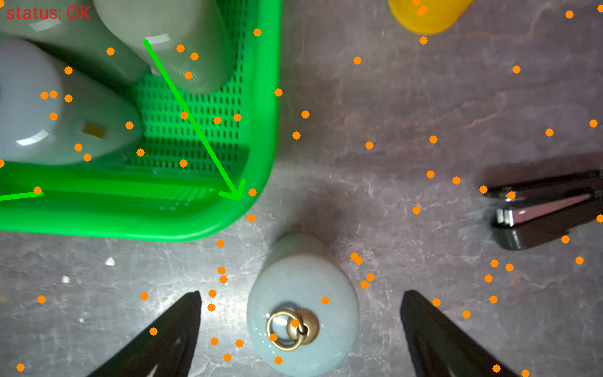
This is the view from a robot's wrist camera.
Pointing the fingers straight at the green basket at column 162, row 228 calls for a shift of 3.5 inches to the left and 0.1 inches up.
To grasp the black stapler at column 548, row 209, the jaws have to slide right.
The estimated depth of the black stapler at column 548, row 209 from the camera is 8.7 inches.
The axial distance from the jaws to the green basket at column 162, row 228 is 1.9 inches.
